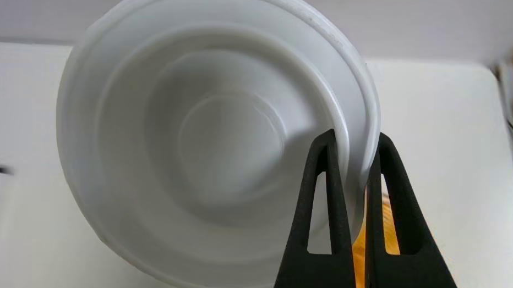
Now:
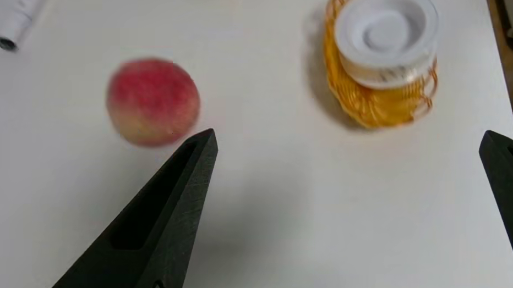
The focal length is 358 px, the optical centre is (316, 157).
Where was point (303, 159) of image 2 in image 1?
out of view
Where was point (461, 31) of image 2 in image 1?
[481, 187]
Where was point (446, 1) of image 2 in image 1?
[462, 146]
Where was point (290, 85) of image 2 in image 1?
out of view
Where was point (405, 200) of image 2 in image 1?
out of view
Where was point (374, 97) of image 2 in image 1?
out of view
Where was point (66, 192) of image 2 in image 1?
out of view
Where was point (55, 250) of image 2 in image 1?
out of view
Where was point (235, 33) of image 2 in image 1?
hidden
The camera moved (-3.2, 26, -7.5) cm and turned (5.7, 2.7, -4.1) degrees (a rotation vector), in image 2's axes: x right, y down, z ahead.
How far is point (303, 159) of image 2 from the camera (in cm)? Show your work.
Same point in image 1: out of view, so can't triangulate
Estimated depth ~ 35.9 cm
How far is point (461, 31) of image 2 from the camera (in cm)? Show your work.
Same point in image 1: (481, 187)
Lens distortion: small
With the camera's turn undone = (481, 187) rotated by (-5.7, -2.7, 4.1) degrees = (459, 233)
Parallax in y = 233 - 31 = 202 px
Pixels from centre = 233 - 157 = 76 px
Depth = (focal length * move down - pixels from centre * move ahead) / parallax = (358 * 26 - 76 * (-7.5)) / 202 = (9308 - (-570)) / 202 = 9878 / 202 = 48.9 cm
